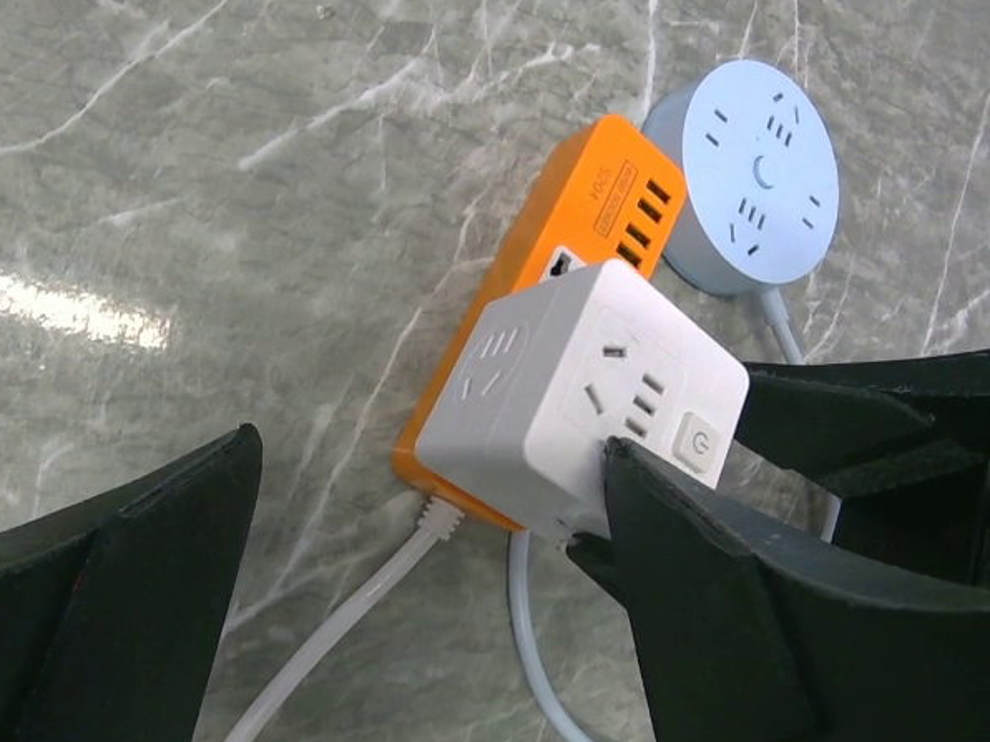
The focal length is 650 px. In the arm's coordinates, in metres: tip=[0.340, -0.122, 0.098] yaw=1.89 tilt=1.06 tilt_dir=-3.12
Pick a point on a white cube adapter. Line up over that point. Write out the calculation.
White cube adapter: pixel (590, 384)
Going straight down, the gripper lands at: (326, 444)
Gap right in the image: about 0.035 m
Gap up in the image: about 0.016 m
Image right, in the arm's axes = (cos(yaw), sin(yaw)) = (cos(1.89), sin(1.89)) = (-0.314, 0.949)
Image up, in the arm's axes = (-sin(yaw), cos(yaw)) = (-0.949, -0.314)
Move = gap right * image right + gap up * image up = 0.035 * (-0.314, 0.949) + 0.016 * (-0.949, -0.314) = (-0.026, 0.028) m
Goal = tip + move = (0.340, -0.122) + (-0.026, 0.028) = (0.314, -0.094) m
Distance to move = sqrt((-0.026)^2 + 0.028^2) = 0.038 m
Lined up already (within 0.02 m)? 0.038 >= 0.02, so no
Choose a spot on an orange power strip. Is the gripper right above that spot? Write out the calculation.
Orange power strip: pixel (590, 218)
Going straight down, the gripper lands at: (326, 444)
Gap right in the image: about 0.086 m
Gap up in the image: about 0.084 m
Image right, in the arm's axes = (cos(yaw), sin(yaw)) = (cos(1.89), sin(1.89)) = (-0.314, 0.949)
Image up, in the arm's axes = (-sin(yaw), cos(yaw)) = (-0.949, -0.314)
Move = gap right * image right + gap up * image up = 0.086 * (-0.314, 0.949) + 0.084 * (-0.949, -0.314) = (-0.107, 0.055) m
Goal = tip + move = (0.340, -0.122) + (-0.107, 0.055) = (0.233, -0.067) m
Distance to move = sqrt((-0.107)^2 + 0.055^2) = 0.120 m
Lined up (within 0.02 m)? 0.120 >= 0.02, so no
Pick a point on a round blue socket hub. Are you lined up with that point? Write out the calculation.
Round blue socket hub: pixel (756, 170)
Going straight down, the gripper lands at: (326, 444)
Gap right in the image: about 0.176 m
Gap up in the image: about 0.122 m
Image right, in the arm's axes = (cos(yaw), sin(yaw)) = (cos(1.89), sin(1.89)) = (-0.314, 0.949)
Image up, in the arm's axes = (-sin(yaw), cos(yaw)) = (-0.949, -0.314)
Move = gap right * image right + gap up * image up = 0.176 * (-0.314, 0.949) + 0.122 * (-0.949, -0.314) = (-0.171, 0.129) m
Goal = tip + move = (0.340, -0.122) + (-0.171, 0.129) = (0.169, 0.007) m
Distance to move = sqrt((-0.171)^2 + 0.129^2) = 0.214 m
Lined up (within 0.02 m)? 0.214 >= 0.02, so no
